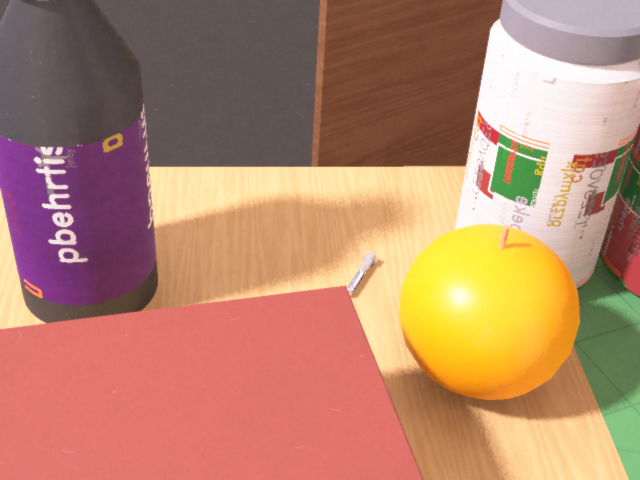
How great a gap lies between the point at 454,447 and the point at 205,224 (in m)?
0.177

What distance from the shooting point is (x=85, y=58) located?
1.079 ft

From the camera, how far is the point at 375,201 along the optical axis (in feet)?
1.583

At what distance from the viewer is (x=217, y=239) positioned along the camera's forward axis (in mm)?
450

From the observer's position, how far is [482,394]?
1.154 ft

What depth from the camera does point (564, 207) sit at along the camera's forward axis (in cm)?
38.3

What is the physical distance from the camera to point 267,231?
0.457 m

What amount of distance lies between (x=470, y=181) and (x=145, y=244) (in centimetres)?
14.8

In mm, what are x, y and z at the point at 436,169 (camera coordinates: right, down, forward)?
(66, -40, 510)

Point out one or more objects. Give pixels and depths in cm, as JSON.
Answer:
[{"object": "bolt", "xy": [362, 271], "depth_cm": 42.9}]

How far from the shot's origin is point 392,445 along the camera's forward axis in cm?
28.1

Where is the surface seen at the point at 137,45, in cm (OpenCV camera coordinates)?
(-47.1, -50.2, 232.6)

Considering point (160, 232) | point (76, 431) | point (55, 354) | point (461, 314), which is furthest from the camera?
point (160, 232)

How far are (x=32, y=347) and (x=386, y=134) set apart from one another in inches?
38.66

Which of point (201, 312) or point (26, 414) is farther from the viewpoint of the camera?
point (201, 312)

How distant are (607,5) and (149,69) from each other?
6.478ft

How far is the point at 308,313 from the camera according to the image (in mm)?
326
